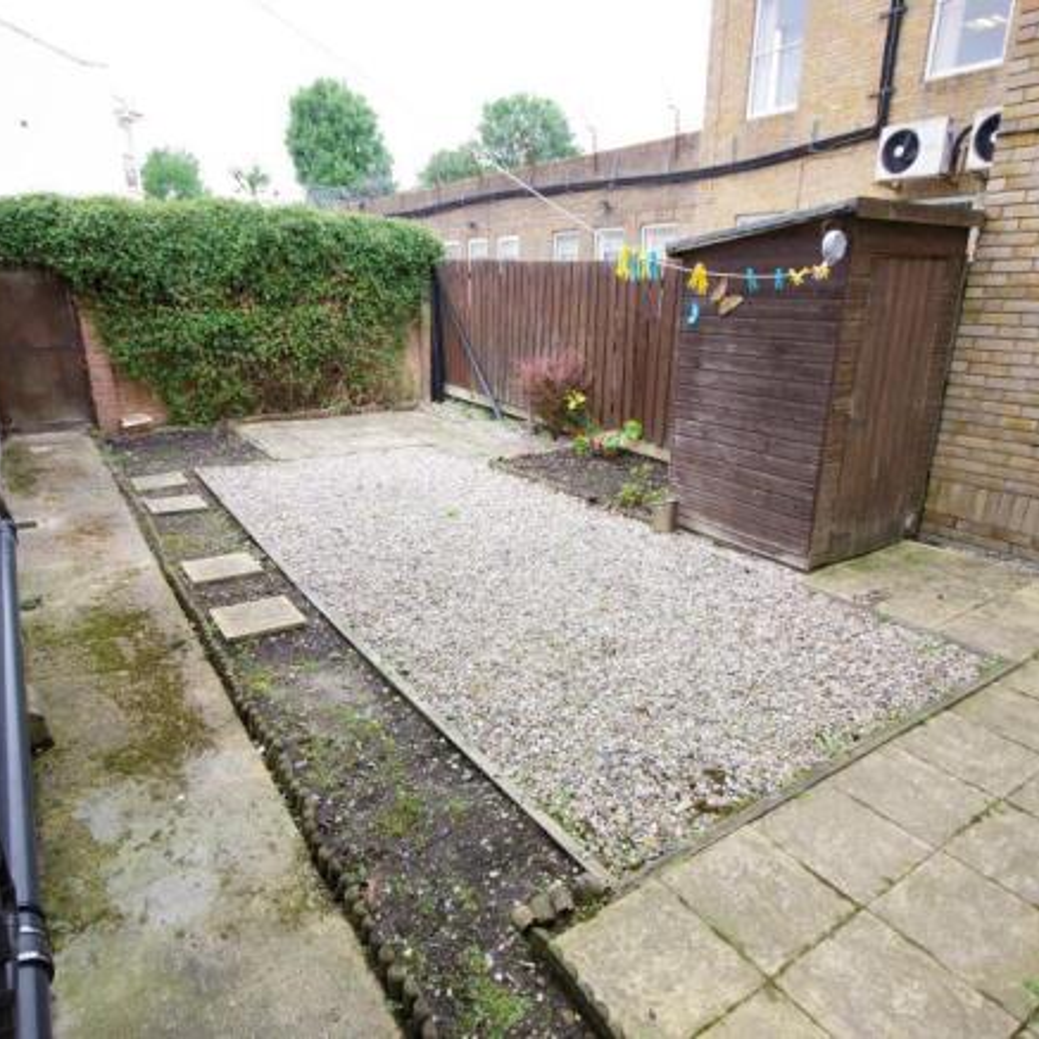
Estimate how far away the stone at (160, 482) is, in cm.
637.5
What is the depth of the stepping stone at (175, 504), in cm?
568.8
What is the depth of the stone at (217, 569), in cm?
438.7
